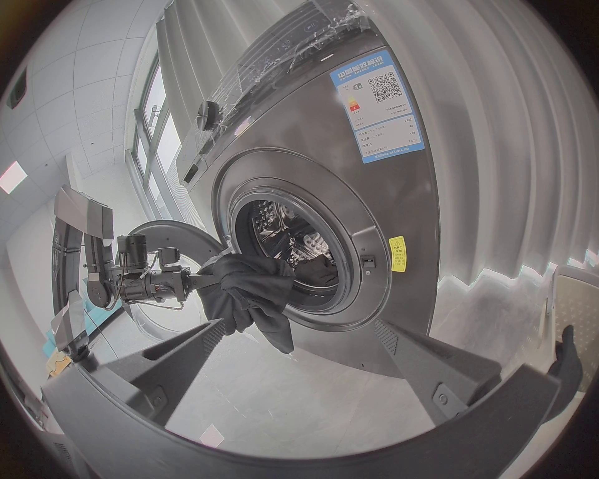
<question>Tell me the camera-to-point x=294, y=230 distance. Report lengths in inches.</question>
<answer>About 27.9 inches</answer>
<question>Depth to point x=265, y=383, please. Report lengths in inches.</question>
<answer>About 19.4 inches</answer>
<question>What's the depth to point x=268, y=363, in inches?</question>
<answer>About 22.7 inches</answer>
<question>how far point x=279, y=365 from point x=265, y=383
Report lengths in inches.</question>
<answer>About 3.7 inches</answer>
